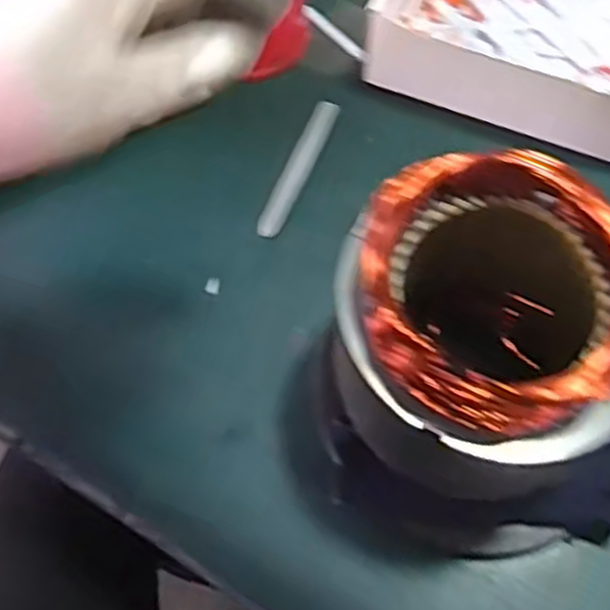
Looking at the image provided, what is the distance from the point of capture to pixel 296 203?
57.5cm

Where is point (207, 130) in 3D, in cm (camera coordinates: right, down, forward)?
(-8.0, -14.5, 60.3)

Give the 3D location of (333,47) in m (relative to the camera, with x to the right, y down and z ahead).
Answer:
(0.026, -0.232, 0.646)

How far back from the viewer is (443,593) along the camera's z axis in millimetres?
497

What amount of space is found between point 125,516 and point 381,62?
382 millimetres

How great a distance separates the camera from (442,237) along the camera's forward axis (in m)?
0.461

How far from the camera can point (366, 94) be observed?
634 mm

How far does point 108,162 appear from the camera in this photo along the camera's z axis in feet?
1.946

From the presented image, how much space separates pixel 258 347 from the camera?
0.539m

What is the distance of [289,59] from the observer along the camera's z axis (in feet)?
2.054

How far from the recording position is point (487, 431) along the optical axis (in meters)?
0.361

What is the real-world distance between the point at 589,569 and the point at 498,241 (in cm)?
20.1

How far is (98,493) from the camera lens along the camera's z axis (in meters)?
0.515

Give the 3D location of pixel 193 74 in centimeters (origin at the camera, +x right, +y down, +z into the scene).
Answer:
(-4.3, -9.1, 28.4)

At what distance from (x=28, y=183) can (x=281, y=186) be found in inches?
7.60

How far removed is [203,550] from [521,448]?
0.238 m
